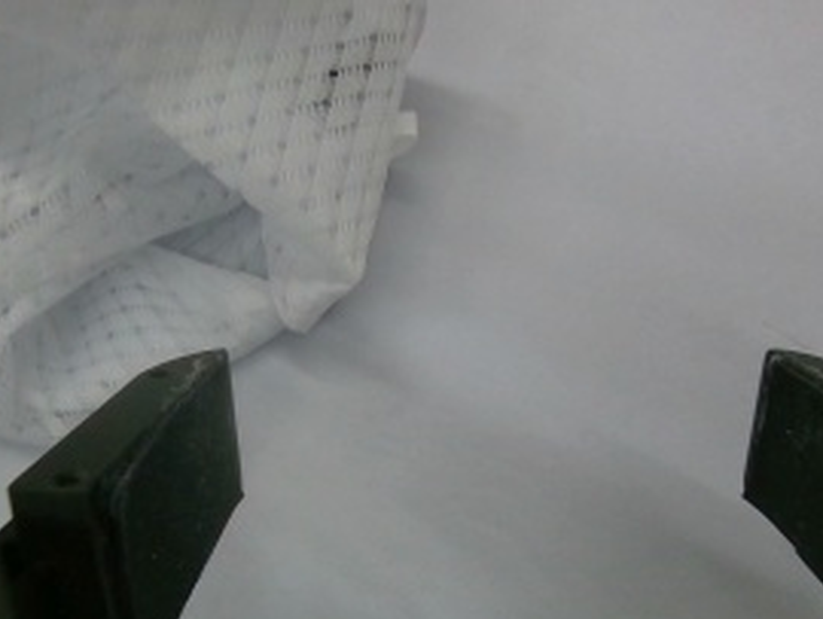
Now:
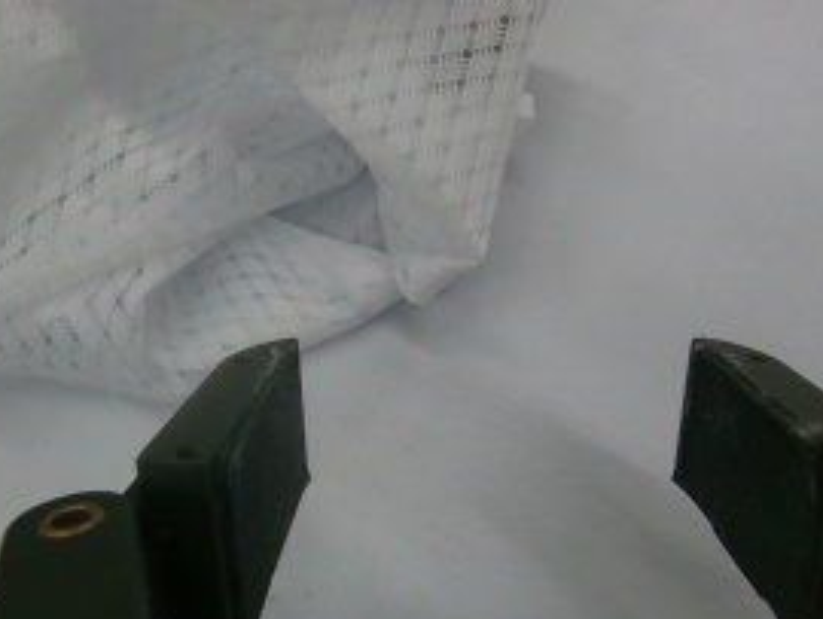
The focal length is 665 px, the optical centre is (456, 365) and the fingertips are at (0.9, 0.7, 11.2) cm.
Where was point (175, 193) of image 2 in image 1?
[37, 227]
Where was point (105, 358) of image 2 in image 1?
out of view
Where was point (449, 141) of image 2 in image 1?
[315, 164]
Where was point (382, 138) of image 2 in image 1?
[242, 163]
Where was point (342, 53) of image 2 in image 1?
[195, 77]
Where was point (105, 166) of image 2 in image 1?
out of view
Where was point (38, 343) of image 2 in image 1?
out of view
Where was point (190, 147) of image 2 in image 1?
[52, 179]
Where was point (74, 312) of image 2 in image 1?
out of view
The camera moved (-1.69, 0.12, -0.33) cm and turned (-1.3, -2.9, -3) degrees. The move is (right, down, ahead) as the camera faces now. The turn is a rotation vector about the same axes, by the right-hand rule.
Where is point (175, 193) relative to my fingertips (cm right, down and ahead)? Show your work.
Match in image 1: (37, 227)
Lens distortion: small
Corrected for the turn = (37, 227) rotated by (1.3, 2.9, 3) degrees = (88, 195)
Disparity in x = 88 - 175 = -87 px
Pixels from centre = 88 - 456 = -368 px
Depth = (focal length · move right - pixels from centre · move ahead) / disparity = (665 · (-1.69) - (-368) · (-0.33)) / (-87) = (-1123.85 - 121.44) / (-87) = -1245.29 / (-87) = 14.3 cm
Right of the camera = (x - centre x) · depth / focal length = (175 - 456) · 14.3 / 665 = -6.0 cm
Down from the camera = (y - centre y) · depth / focal length = (193 - 365) · 14.3 / 665 = -3.7 cm
Offset = (right, down, depth) - fingertips = (-6.0, -3.7, 14.3) - (0.9, 0.7, 11.2) = (-6.9, -4.4, 3.1) cm
If I closed now, would that point be between the fingertips? no
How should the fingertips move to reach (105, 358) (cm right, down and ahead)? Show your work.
Match in image 1: out of view, so can't triangulate
Depth by eye ≈ 14.7 cm
Right of the camera = (x - centre x) · depth / focal length = (105 - 456) · 14.7 / 665 = -7.8 cm
Down from the camera = (y - centre y) · depth / focal length = (358 - 365) · 14.7 / 665 = -0.2 cm
Offset = (right, down, depth) - fingertips = (-7.8, -0.2, 14.7) - (0.9, 0.7, 11.2) = (-8.7, -0.9, 3.5) cm
If I closed now, would that point be between the fingertips? no
